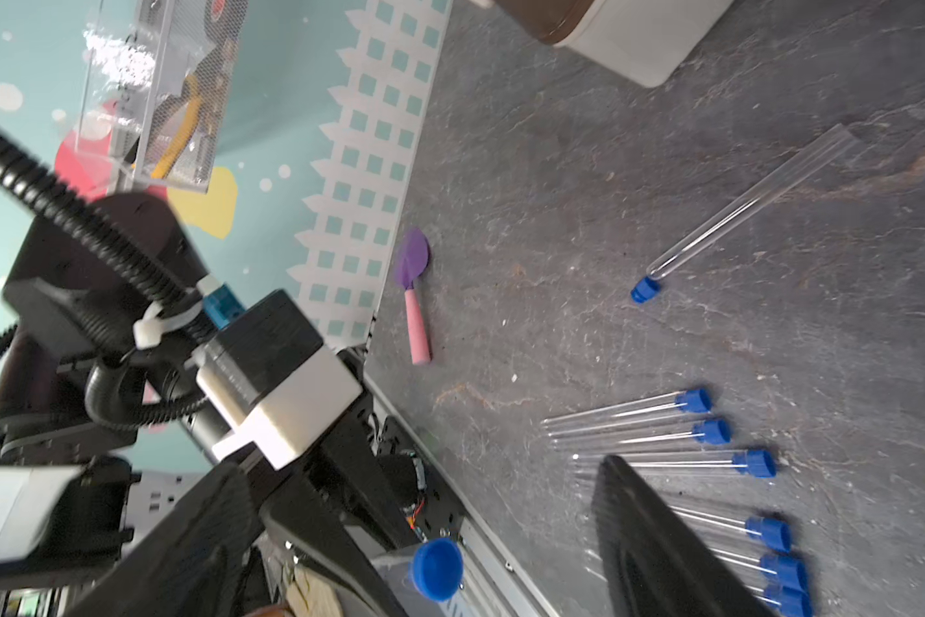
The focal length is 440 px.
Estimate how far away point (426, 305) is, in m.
0.653
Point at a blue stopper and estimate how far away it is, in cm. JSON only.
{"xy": [438, 558], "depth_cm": 14.2}
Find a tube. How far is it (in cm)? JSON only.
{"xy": [836, 139], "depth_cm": 27.7}
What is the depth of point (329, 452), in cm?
20.0
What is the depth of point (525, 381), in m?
0.470
